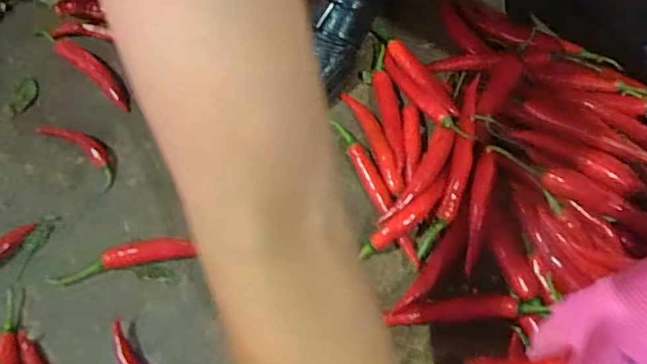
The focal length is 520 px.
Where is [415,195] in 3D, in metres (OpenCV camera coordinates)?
(0.086, 0.012, 0.482)

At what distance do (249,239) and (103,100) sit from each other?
473 millimetres

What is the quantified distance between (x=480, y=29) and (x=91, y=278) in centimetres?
47.6

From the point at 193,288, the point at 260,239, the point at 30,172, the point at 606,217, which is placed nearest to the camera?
the point at 260,239

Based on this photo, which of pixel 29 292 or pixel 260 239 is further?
pixel 29 292

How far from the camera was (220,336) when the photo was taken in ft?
1.51

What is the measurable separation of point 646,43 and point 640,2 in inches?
1.59

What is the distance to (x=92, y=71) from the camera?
1.898ft

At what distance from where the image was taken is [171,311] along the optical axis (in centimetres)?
48.0

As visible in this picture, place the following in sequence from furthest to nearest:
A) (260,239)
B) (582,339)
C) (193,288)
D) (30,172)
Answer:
(30,172) > (193,288) > (582,339) > (260,239)

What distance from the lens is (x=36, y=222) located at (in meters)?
0.52

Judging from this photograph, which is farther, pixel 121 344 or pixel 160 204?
pixel 160 204

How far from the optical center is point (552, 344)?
1.093 feet

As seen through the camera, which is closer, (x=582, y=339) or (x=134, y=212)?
(x=582, y=339)

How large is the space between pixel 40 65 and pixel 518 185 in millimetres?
535

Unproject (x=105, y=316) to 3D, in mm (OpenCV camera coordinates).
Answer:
(-197, 121, 488)

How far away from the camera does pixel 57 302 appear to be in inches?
19.76

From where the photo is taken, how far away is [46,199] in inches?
21.16

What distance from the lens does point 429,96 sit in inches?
20.37

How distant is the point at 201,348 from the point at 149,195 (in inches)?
6.46

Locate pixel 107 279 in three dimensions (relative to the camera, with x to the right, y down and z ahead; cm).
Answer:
(-20.0, 9.0, 49.8)

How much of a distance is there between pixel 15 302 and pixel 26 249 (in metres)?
0.05

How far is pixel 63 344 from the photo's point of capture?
19.08 inches
